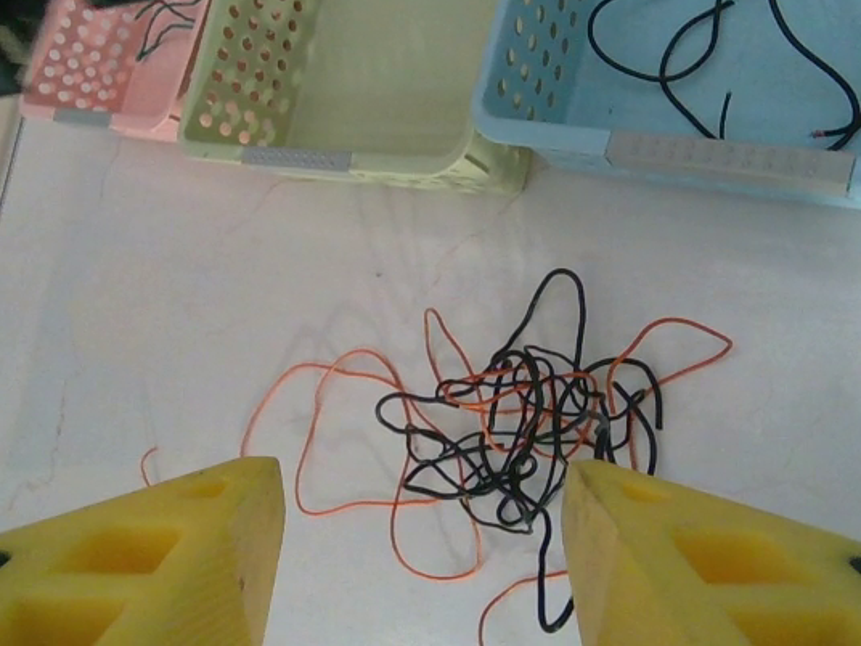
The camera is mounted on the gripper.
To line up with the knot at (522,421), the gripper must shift right.
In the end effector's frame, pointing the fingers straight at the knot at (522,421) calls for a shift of 5.1 cm right and 14.0 cm down.
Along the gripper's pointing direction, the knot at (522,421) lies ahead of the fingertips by 17.7 cm.
